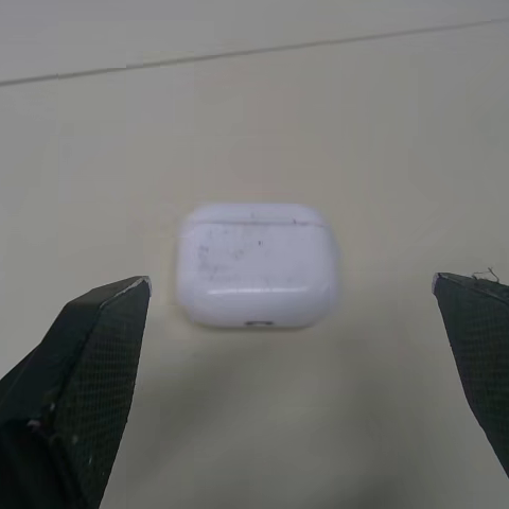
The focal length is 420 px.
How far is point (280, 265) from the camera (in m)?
0.132
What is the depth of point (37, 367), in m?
0.061
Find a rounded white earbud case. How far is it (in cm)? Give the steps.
Position in the image: (258, 262)
Edges: (177, 265), (336, 265)
Span in the image = 336 - 177 = 159 px
Real span ~ 5.2 cm
Depth = focal length * real span / span in the image = 420 * 5.2 / 159 = 13.7 cm
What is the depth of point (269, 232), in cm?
13.9
